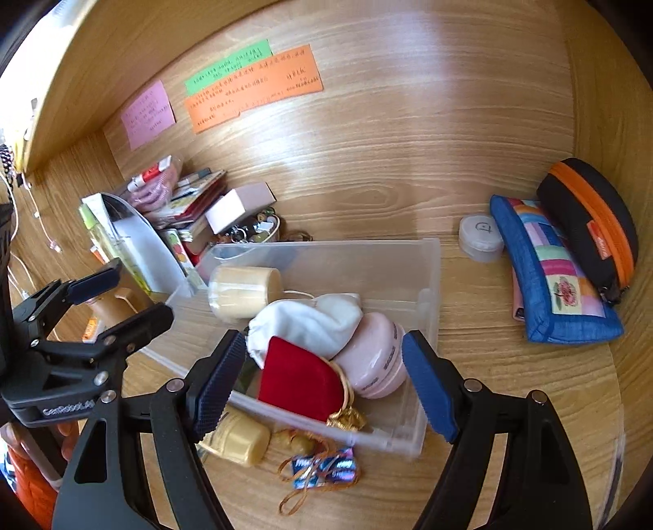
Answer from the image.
- Which one is less deep in the scene, the red pouch at column 298, row 379 or point column 518, row 327? Tell me briefly.
- The red pouch at column 298, row 379.
- Which one is less deep in the scene, point column 458, row 197 or point column 306, row 415? Tell me briefly.
- Point column 306, row 415.
- Which one is less deep in the scene, point column 225, row 468 or point column 183, row 228? Tell me briefly.
- Point column 225, row 468.
- For this image, determine the depth of point column 247, row 482. Tell me briefly.
- Roughly 14.5 cm from the viewpoint.
- How far is point column 520, row 375 from where the picture was taken? Tell me briefly.
- Around 15.3 cm.
